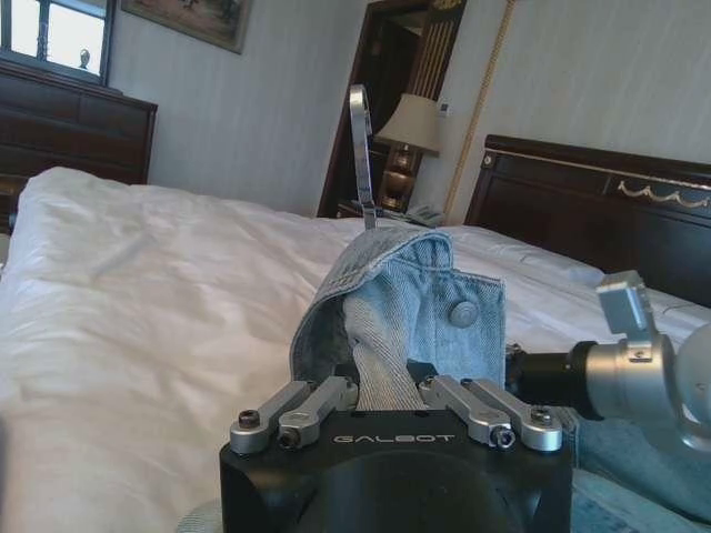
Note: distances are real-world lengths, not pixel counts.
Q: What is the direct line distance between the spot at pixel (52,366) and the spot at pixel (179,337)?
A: That's roughly 0.15 m.
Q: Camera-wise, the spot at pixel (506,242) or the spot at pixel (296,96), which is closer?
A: The spot at pixel (506,242) is nearer the lens.
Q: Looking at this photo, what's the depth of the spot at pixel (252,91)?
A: Roughly 3.35 m from the viewpoint.
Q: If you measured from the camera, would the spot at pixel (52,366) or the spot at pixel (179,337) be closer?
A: I'd say the spot at pixel (52,366).
